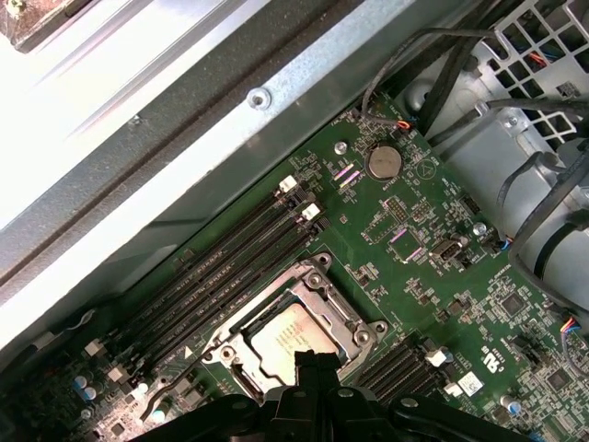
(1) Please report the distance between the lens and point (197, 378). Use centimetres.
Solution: 22.7 centimetres.
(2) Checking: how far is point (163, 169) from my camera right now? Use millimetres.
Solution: 76 millimetres.
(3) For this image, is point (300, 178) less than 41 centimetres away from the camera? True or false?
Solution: True.
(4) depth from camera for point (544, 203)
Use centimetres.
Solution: 17.0 centimetres.
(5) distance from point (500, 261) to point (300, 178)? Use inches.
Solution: 5.4 inches.
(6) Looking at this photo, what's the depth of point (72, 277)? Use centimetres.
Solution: 7.6 centimetres.
